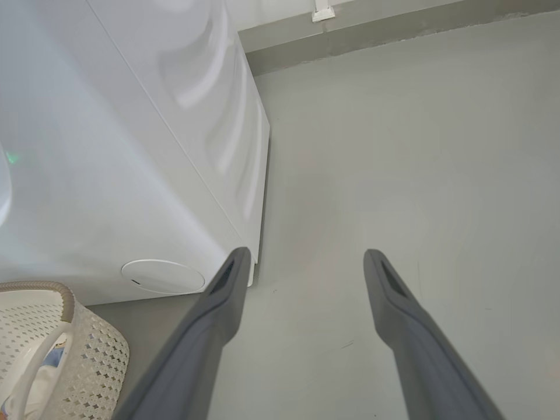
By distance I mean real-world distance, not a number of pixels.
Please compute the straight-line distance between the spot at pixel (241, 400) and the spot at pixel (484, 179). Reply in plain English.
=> The actual distance between the spot at pixel (241, 400) and the spot at pixel (484, 179) is close to 477mm.
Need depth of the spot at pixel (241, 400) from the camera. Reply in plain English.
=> The spot at pixel (241, 400) lies at roughly 350mm from the camera.
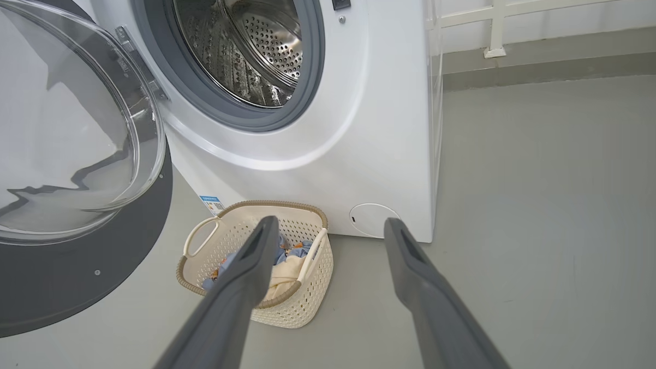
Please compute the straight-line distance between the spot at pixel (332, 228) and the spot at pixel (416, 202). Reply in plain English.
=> The actual distance between the spot at pixel (332, 228) and the spot at pixel (416, 202) is close to 210mm.
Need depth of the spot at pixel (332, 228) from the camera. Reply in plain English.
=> The spot at pixel (332, 228) lies at roughly 612mm from the camera.
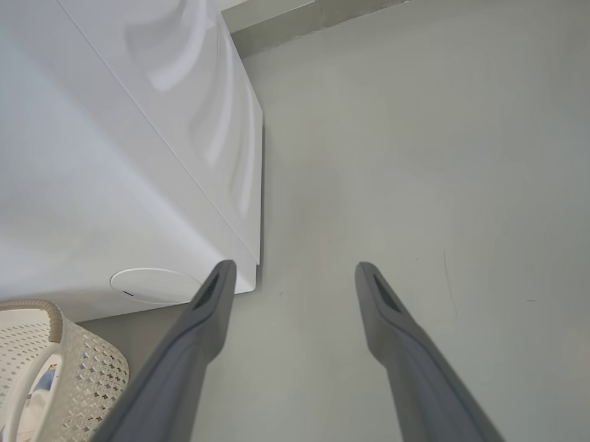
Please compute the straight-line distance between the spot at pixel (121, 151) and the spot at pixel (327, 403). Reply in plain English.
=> The actual distance between the spot at pixel (121, 151) and the spot at pixel (327, 403) is close to 303mm.
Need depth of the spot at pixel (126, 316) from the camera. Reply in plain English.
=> The spot at pixel (126, 316) lies at roughly 458mm from the camera.
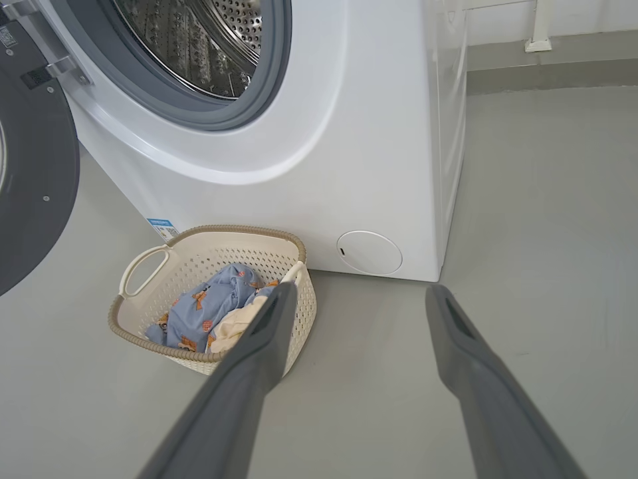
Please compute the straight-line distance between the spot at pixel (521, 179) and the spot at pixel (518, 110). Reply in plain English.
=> The actual distance between the spot at pixel (521, 179) and the spot at pixel (518, 110) is close to 324mm.
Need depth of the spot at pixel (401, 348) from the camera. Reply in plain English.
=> The spot at pixel (401, 348) lies at roughly 472mm from the camera.
